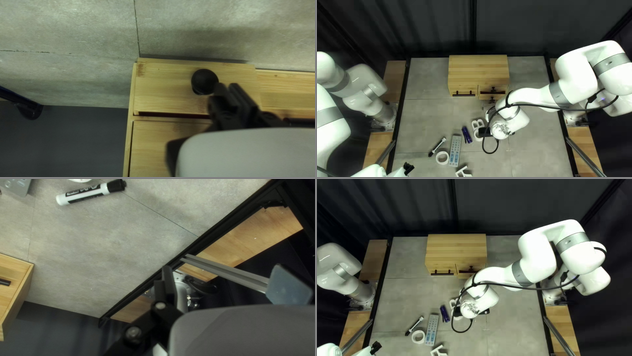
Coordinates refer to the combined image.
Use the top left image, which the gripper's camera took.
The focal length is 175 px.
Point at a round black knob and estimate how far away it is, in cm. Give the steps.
Position in the image: (205, 81)
Opposite edges: (191, 82), (218, 82)
Span in the image = 218 - 191 = 27 px
Physical span ~ 3.1 cm
Depth = focal length * physical span / span in the image = 175 * 3.1 / 27 = 20.1 cm
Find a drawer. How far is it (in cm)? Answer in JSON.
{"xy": [164, 88], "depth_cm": 21.9}
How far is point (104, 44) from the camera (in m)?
0.214
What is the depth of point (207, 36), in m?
0.194
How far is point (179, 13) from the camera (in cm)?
16.3
